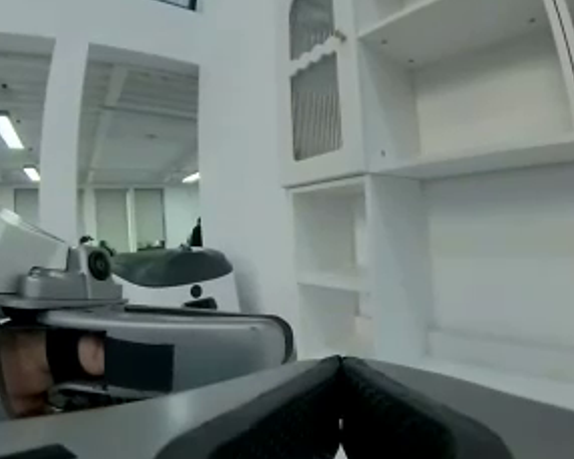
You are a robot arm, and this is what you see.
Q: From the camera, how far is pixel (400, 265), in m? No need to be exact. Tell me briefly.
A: Depth: 0.7 m.
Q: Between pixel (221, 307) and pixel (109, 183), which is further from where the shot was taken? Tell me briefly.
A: I'd go with pixel (109, 183).
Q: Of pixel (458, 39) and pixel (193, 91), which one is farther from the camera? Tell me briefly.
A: Pixel (193, 91).
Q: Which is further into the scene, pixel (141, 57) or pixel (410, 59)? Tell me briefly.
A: Pixel (141, 57) is deeper.
